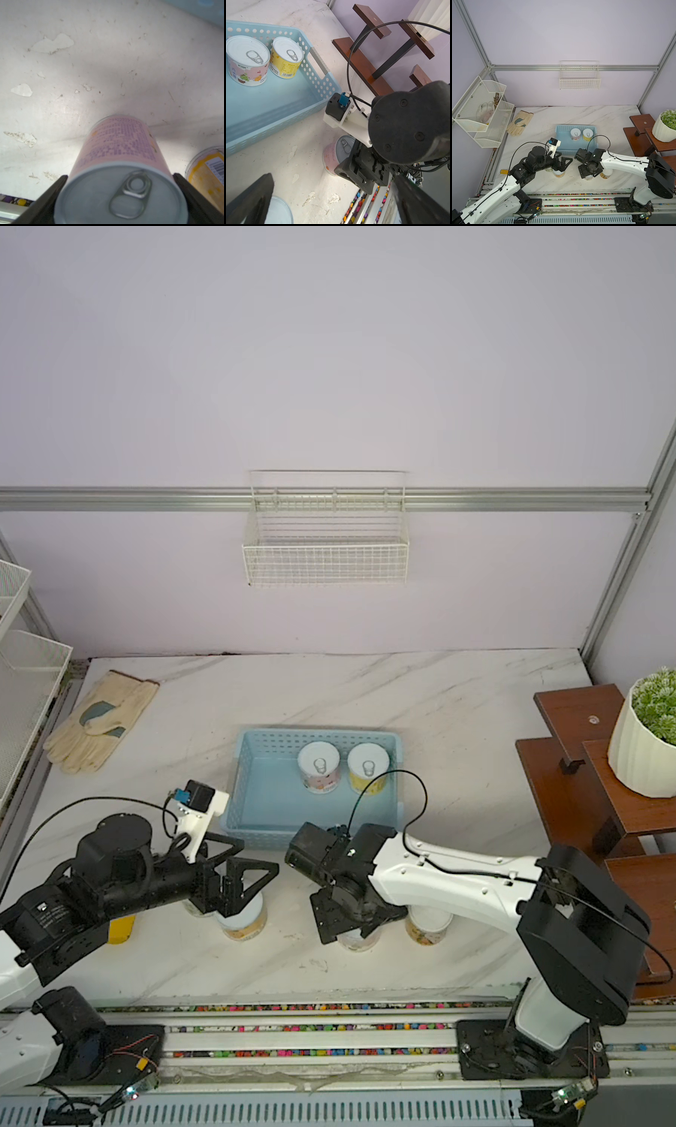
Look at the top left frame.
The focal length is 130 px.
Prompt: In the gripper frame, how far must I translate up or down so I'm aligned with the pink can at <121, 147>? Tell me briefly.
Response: Roughly 3.6 centimeters up.

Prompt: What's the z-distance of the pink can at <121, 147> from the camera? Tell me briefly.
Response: Looks like 7.4 centimeters.

